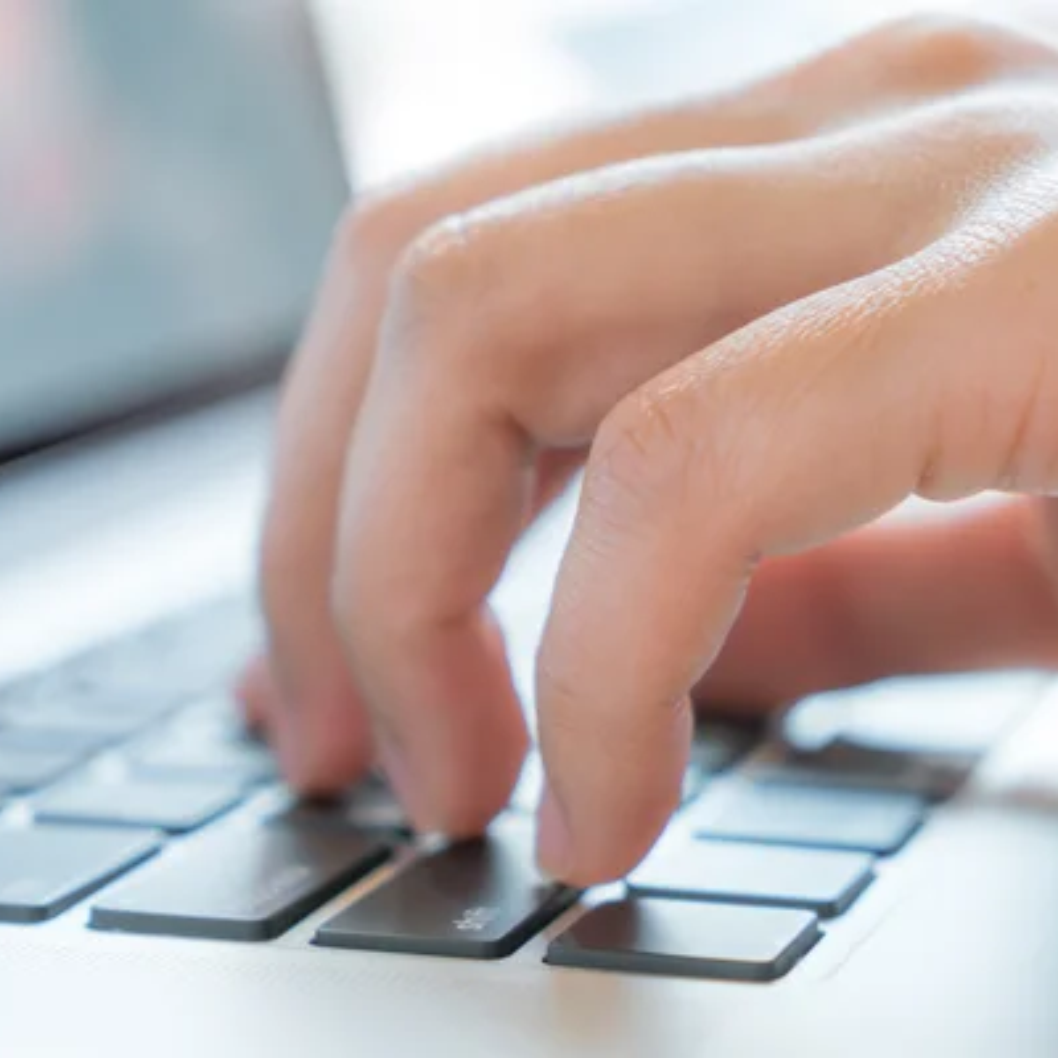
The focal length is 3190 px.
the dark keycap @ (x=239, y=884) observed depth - 191 mm
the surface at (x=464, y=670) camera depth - 203 mm
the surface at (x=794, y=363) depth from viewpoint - 177 mm
